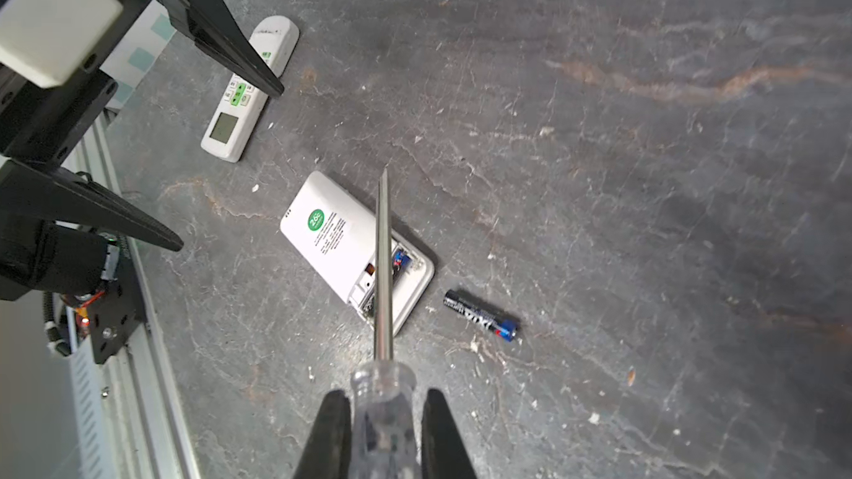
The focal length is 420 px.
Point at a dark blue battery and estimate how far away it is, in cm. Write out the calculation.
Position in the image: (457, 302)
Edge pixels: (444, 294), (516, 334)
Apparent span = √((516 - 444)² + (334 - 294)²) = 82 px
Physical span ≈ 4.3 cm
Depth = focal length · physical span / apparent span = 420 · 4.3 / 82 = 22.0 cm
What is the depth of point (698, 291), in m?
0.190
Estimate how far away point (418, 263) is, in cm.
25.9
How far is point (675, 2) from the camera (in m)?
0.237
